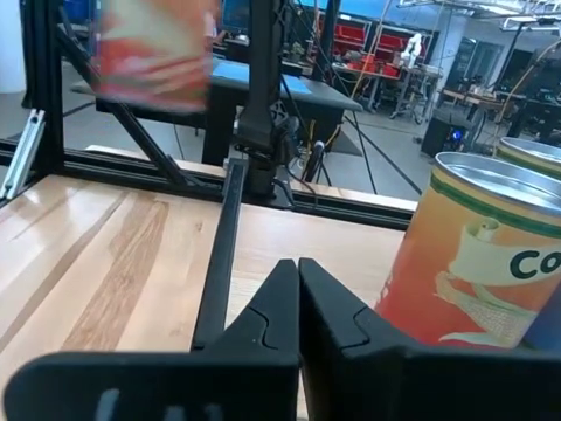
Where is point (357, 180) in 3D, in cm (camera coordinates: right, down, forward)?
(61.9, -24.4, 315.3)

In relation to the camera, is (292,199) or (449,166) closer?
(449,166)

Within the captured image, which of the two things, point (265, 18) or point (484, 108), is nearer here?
point (265, 18)

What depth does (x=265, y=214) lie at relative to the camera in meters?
0.314

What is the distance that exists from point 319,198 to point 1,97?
4117 mm

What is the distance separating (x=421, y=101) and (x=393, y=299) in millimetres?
5106

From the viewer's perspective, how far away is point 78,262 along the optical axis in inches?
16.89

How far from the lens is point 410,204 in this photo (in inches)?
32.89

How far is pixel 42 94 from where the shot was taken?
1.800 feet

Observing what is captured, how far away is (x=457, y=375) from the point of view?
0.114ft

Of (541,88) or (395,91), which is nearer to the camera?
(541,88)

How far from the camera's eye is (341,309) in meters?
0.074

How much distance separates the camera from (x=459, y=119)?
420.9 cm

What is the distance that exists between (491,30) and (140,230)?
508.2cm

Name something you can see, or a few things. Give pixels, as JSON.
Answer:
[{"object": "carried can", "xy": [151, 47]}]

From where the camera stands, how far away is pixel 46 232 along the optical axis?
18.42 inches

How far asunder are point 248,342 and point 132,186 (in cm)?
62.9

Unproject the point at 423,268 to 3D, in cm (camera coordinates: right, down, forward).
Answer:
(6.7, 2.7, 18.2)
